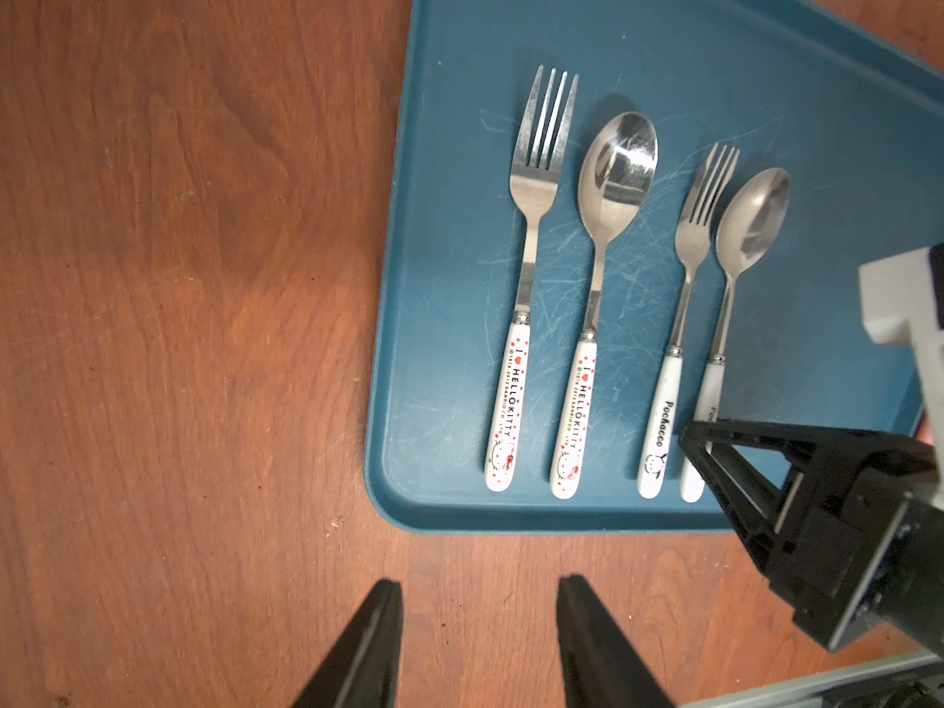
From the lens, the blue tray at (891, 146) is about 23.3 centimetres away.
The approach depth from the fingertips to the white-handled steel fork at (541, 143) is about 13.7 centimetres.
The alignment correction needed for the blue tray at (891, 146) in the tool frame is 23.9 centimetres to the right and 8.7 centimetres up.
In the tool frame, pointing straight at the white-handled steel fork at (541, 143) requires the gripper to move up.
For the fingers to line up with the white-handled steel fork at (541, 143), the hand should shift 2.4 centimetres to the right.
